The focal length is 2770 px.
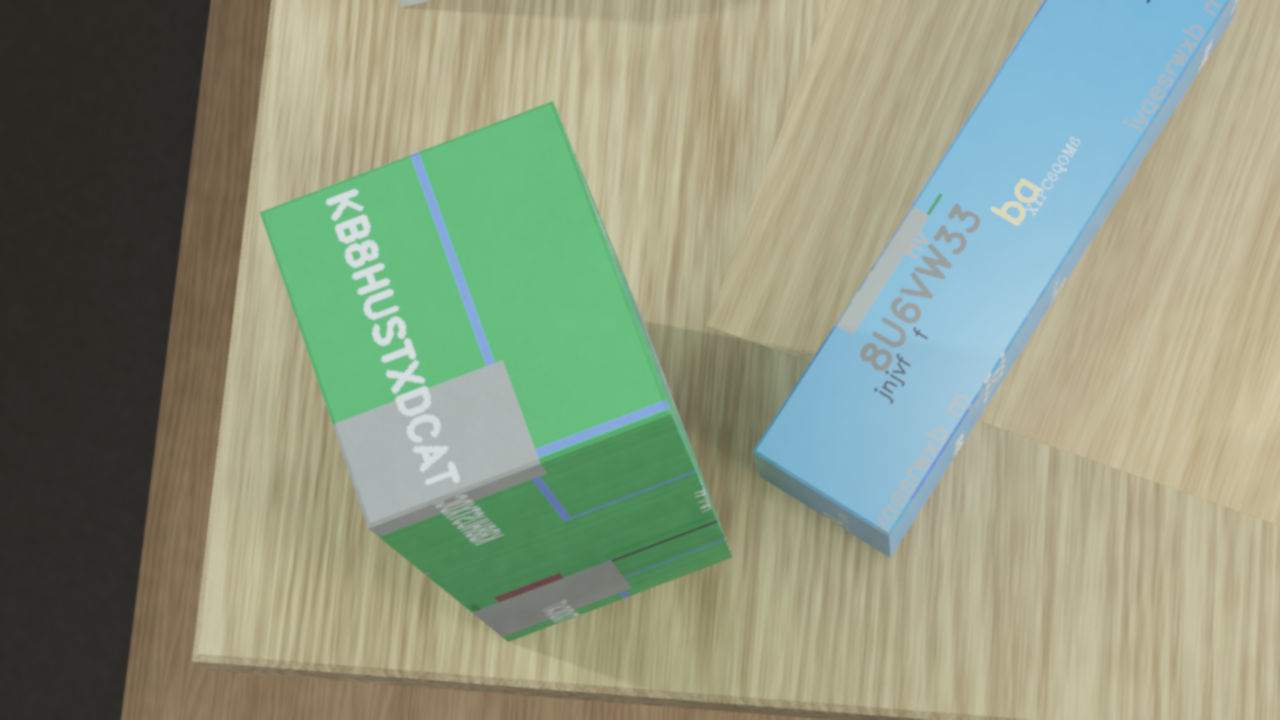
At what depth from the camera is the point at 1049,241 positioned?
2.384 ft

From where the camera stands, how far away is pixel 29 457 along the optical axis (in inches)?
51.70

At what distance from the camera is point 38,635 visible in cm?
134.4

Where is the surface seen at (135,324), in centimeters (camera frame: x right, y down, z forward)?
(-26.7, -1.9, 147.0)

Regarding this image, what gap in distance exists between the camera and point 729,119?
2.569 ft

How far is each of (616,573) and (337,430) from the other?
16.4 centimetres

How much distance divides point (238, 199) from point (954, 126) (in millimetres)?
833

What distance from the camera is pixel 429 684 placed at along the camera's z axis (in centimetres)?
77.4

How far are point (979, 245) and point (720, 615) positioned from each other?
123mm

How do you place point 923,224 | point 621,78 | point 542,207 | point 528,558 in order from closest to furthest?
point 542,207 → point 528,558 → point 923,224 → point 621,78

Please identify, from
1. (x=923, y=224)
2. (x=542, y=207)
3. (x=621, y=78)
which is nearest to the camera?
(x=542, y=207)

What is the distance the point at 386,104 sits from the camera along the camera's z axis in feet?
2.604

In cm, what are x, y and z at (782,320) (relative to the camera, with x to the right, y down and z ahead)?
(3.9, -1.1, 76.9)

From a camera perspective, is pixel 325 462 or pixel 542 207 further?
pixel 325 462

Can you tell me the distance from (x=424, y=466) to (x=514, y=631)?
0.189 meters

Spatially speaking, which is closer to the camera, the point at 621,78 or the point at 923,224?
the point at 923,224

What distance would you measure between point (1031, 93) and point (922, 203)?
4.2 centimetres

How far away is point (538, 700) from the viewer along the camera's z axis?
1.472 metres

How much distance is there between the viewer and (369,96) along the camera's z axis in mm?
795

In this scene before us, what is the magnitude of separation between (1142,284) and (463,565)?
230mm

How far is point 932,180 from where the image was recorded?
0.733 m

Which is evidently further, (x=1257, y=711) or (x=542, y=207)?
(x=1257, y=711)

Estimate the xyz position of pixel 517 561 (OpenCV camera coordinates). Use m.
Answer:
(-0.029, 0.047, 0.651)
